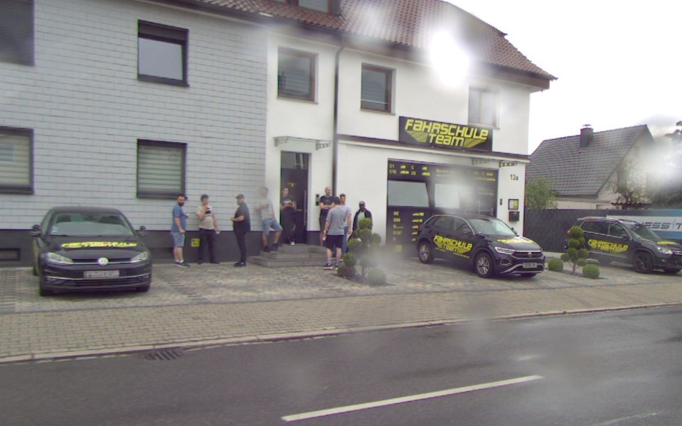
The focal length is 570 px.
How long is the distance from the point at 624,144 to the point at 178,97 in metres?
32.6

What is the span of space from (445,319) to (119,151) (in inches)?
370

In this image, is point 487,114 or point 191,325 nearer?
point 191,325

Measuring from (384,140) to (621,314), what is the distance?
9.81 metres

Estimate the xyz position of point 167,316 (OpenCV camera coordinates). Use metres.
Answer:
(-2.50, 1.44, 8.36)

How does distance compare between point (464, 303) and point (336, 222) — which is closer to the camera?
point (464, 303)

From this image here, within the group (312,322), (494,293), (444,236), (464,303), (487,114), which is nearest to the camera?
(312,322)

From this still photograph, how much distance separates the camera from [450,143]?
19458mm

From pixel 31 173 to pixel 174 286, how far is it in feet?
17.4

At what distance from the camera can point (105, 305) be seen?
358 inches

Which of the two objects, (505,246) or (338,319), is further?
(505,246)

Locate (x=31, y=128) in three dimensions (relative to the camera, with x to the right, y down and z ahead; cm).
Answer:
(-706, -185, 1362)

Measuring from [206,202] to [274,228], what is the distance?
2.00 m

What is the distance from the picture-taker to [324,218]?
14.8 meters

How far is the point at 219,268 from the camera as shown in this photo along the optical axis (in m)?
13.7

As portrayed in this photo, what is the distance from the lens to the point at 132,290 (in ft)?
34.0

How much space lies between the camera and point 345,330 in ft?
27.5

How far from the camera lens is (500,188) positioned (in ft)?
68.1

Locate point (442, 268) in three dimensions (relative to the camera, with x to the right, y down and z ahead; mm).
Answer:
(2745, 1451, 15250)

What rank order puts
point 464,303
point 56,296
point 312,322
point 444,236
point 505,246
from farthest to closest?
point 444,236, point 505,246, point 464,303, point 56,296, point 312,322

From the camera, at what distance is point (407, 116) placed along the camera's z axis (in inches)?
733

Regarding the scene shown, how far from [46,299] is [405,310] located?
5800mm

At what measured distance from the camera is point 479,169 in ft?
66.9
